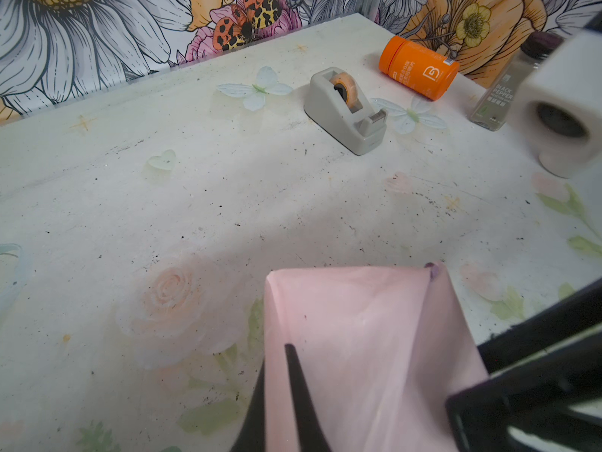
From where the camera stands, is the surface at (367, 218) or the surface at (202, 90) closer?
The surface at (367, 218)
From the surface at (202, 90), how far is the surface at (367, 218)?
Roughly 30.9cm
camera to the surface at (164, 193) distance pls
Roughly 28.3cm
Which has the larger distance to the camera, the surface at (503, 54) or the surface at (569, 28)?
The surface at (503, 54)
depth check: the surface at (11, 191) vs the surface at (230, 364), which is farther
The surface at (11, 191)
